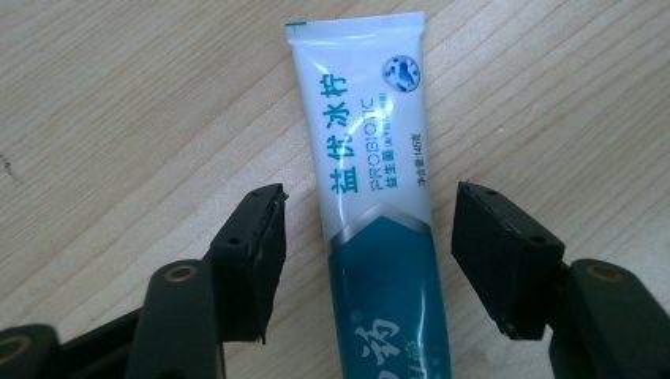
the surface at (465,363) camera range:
12 centimeters
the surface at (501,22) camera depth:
12 centimeters
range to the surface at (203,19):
13 centimeters
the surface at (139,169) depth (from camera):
13 centimeters
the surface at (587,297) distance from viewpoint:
6 centimeters
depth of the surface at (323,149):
11 centimeters
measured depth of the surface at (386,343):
10 centimeters
